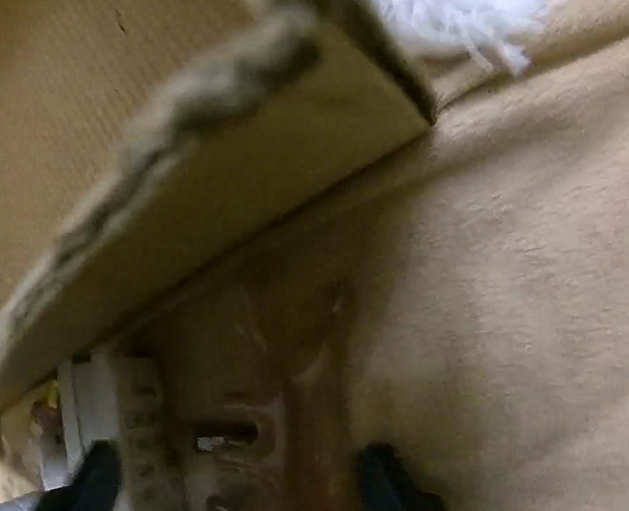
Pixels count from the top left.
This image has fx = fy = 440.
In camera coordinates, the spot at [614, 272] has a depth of 0.079 m.
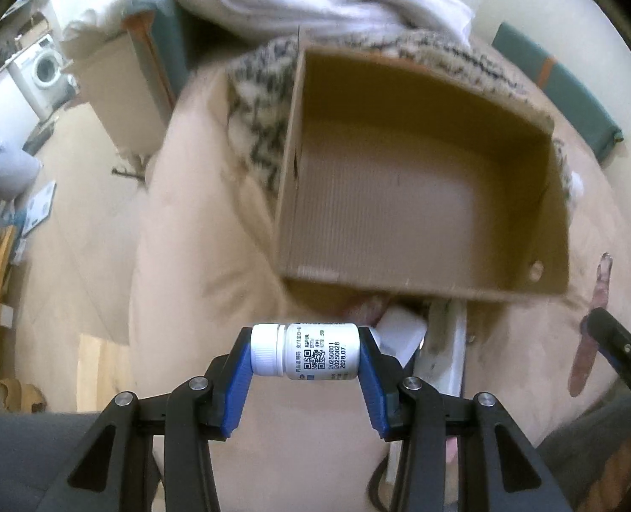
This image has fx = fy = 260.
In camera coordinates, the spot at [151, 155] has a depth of 0.838 m.
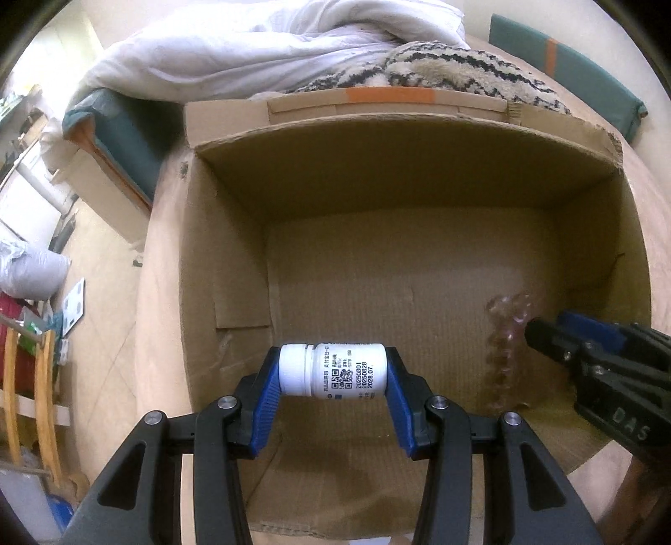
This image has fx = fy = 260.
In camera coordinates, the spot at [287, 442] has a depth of 0.173 m.
